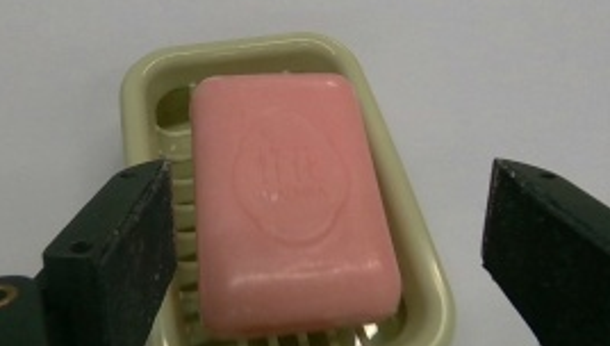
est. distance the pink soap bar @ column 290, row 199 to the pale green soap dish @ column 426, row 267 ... 0.046 metres
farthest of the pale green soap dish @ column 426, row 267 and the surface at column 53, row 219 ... the surface at column 53, row 219
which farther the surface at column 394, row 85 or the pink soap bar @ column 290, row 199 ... the surface at column 394, row 85
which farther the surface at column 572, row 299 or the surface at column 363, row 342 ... the surface at column 363, row 342
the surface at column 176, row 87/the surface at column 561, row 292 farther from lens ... the surface at column 176, row 87
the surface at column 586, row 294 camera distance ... 0.075 metres
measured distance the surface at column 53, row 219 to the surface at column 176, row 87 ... 0.063 metres
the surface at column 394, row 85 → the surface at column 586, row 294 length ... 0.151 metres
